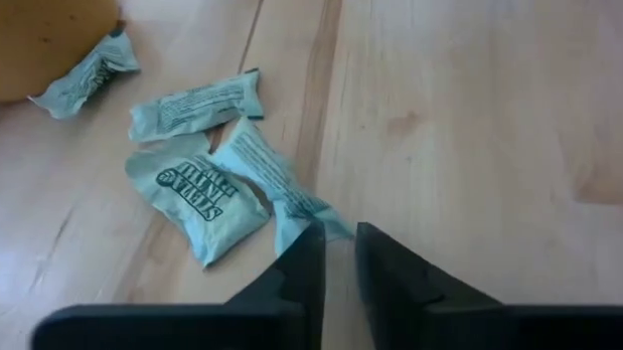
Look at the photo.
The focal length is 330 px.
What is the distance between the surface at (345, 270) and the surface at (489, 133), measured point to point? Answer in centimeters. Leave out the unit.
8
Estimate the distance from the camera to the surface at (345, 270). Answer in centimeters. Leave out the unit.
11
From where this photo was taken, how far away is the surface at (250, 100)? Answer in centimeters. Leave out the unit.
14
Length of the straight line joining the surface at (344, 198) and the surface at (172, 44)? Answer in centimeters. Leave out the unit.
13
what depth is the surface at (489, 133) at
Answer in centimeters. Leave out the unit.
12
Find the distance between the surface at (344, 198) and the camera. Answer in centimeters. Leave out the unit.
12
i need the depth for the surface at (172, 44)
Answer in centimeters. Leave out the unit.
17
